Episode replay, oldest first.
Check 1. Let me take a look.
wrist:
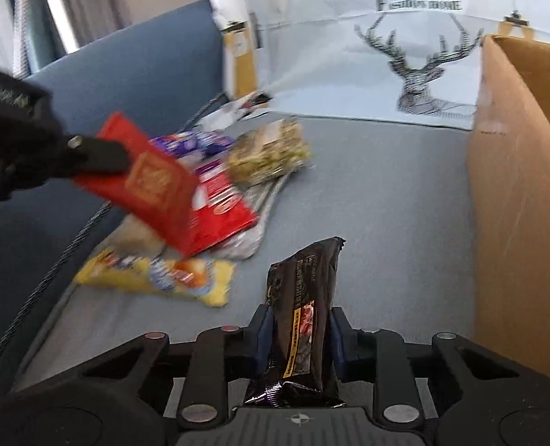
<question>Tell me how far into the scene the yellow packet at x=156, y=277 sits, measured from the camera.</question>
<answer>233 millimetres</answer>
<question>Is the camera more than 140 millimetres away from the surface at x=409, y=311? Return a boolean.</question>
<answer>True</answer>
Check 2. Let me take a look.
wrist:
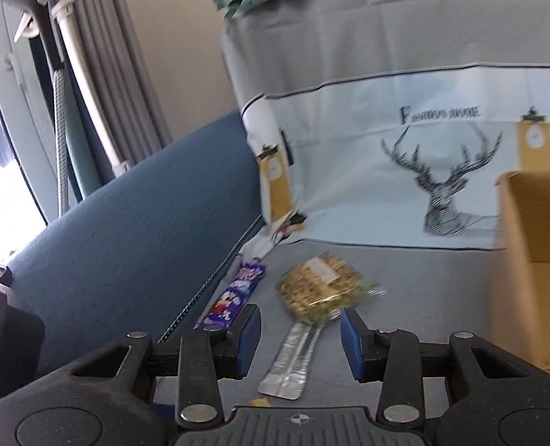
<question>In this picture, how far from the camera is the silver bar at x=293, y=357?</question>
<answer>314 millimetres</answer>
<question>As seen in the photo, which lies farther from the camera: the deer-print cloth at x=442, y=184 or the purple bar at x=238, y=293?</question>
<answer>The deer-print cloth</answer>
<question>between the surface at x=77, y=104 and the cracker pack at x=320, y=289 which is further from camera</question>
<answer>The surface at x=77, y=104</answer>
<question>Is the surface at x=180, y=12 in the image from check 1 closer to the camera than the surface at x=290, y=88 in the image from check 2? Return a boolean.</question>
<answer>True</answer>
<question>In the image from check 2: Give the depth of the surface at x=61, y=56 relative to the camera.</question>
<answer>576 millimetres</answer>
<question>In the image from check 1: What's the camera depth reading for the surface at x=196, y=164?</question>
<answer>345 millimetres</answer>
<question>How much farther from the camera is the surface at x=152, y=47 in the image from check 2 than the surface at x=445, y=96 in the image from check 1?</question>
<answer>452 millimetres</answer>
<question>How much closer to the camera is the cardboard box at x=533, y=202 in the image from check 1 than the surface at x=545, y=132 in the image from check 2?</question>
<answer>275 millimetres</answer>
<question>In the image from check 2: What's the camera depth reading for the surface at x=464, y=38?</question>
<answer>414 millimetres</answer>
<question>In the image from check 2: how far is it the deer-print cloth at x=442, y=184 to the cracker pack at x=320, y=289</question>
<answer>273 millimetres</answer>
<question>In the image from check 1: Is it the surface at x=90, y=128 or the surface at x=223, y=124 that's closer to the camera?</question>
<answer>The surface at x=90, y=128</answer>
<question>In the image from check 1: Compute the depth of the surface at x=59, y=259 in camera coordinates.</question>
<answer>249 millimetres</answer>
